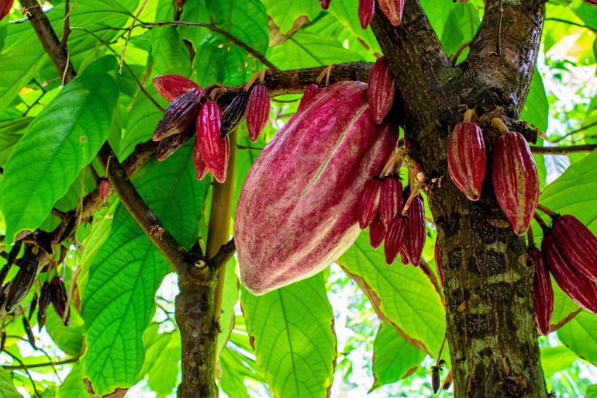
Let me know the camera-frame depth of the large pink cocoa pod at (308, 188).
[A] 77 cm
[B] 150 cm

A

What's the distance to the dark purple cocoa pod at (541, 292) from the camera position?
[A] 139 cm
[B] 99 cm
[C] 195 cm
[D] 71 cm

D

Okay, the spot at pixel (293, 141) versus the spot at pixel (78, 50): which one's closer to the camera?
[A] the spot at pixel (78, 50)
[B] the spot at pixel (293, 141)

B

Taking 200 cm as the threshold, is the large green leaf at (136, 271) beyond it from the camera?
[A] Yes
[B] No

B

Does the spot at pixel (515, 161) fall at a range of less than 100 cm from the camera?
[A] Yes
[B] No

A

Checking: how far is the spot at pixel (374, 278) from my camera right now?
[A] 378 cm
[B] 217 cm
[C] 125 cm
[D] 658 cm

C

